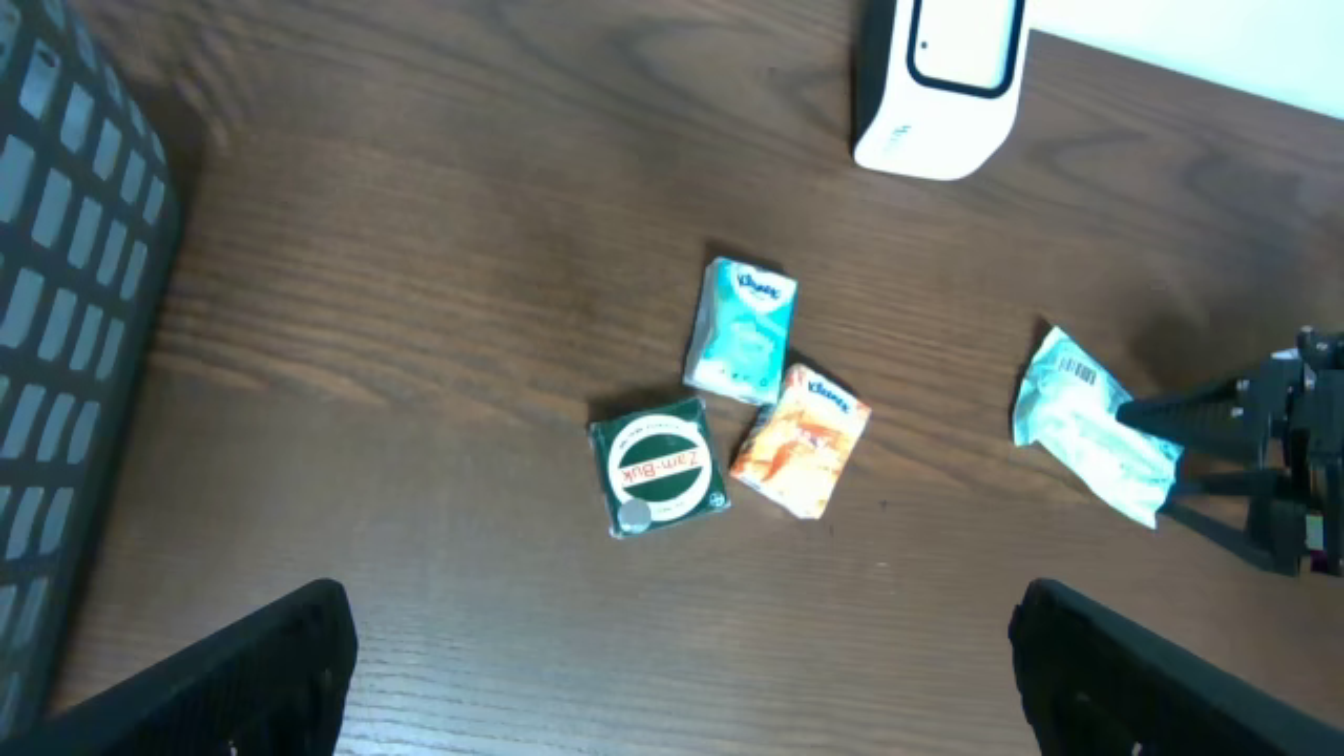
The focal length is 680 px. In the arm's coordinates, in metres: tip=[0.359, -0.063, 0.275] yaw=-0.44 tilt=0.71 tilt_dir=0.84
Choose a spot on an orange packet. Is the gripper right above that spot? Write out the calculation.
Orange packet: at (794, 452)
Going straight down, the gripper lands at: (545, 553)
Error right in the picture ≈ 0.130 m
Error up in the picture ≈ 0.056 m
Picture right, in the arm's axes = (cos(yaw), sin(yaw)) = (cos(-0.44), sin(-0.44)) = (0.905, -0.426)
Picture up, in the arm's axes = (-sin(yaw), cos(yaw)) = (0.426, 0.905)
Move = error right × picture right + error up × picture up = 0.130 × (0.905, -0.426) + 0.056 × (0.426, 0.905) = (0.142, -0.005) m
New position = tip + move = (0.359, -0.063) + (0.142, -0.005) = (0.501, -0.068) m
Distance to move = √(0.142² + (-0.005)²) = 0.142 m
Lined up (within 0.02 m)? 0.142 ≥ 0.02, so no
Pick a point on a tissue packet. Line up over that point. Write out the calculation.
Tissue packet: at (1122, 460)
Going straight down, the gripper lands at: (545, 553)
Error right in the picture ≈ 0.352 m
Error up in the picture ≈ 0.058 m
Picture right, in the arm's axes = (cos(yaw), sin(yaw)) = (cos(-0.44), sin(-0.44)) = (0.905, -0.426)
Picture up, in the arm's axes = (-sin(yaw), cos(yaw)) = (0.426, 0.905)
Move = error right × picture right + error up × picture up = 0.352 × (0.905, -0.426) + 0.058 × (0.426, 0.905) = (0.343, -0.097) m
New position = tip + move = (0.359, -0.063) + (0.343, -0.097) = (0.702, -0.160) m
Distance to move = √(0.343² + (-0.097)²) = 0.356 m
Lined up to begin with (within 0.02 m)? 0.356 ≥ 0.02, so no
